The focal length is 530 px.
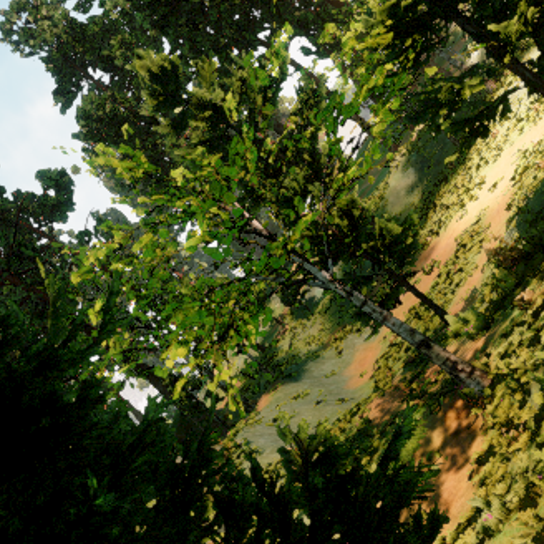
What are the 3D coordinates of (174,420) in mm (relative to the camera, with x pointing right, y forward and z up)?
(-6379, 32996, -9770)

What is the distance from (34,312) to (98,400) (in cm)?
2411

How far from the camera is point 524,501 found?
582cm

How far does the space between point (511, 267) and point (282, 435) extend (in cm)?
972

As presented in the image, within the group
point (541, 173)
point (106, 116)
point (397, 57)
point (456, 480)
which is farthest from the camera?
point (106, 116)

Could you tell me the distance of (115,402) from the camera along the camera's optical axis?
3390mm

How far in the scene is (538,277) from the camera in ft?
32.0

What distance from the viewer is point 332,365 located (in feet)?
76.5

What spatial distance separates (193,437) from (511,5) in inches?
381

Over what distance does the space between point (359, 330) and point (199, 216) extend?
60.1 ft

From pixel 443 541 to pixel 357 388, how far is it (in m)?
12.7

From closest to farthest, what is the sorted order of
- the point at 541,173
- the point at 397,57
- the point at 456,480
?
the point at 456,480
the point at 397,57
the point at 541,173

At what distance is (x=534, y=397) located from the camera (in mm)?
6880

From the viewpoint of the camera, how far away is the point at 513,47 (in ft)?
29.0

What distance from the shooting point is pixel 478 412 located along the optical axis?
8.94 m

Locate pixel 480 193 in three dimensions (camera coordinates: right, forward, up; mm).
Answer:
(8563, 23818, 3059)

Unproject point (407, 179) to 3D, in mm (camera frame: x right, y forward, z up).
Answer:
(7686, 32903, 5065)

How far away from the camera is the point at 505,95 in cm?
1011

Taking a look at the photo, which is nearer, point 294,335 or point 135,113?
point 294,335

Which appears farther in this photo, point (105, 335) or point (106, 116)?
point (106, 116)

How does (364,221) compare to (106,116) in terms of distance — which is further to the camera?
(106,116)

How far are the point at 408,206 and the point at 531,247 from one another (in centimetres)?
2107

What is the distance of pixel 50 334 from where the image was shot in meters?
2.48
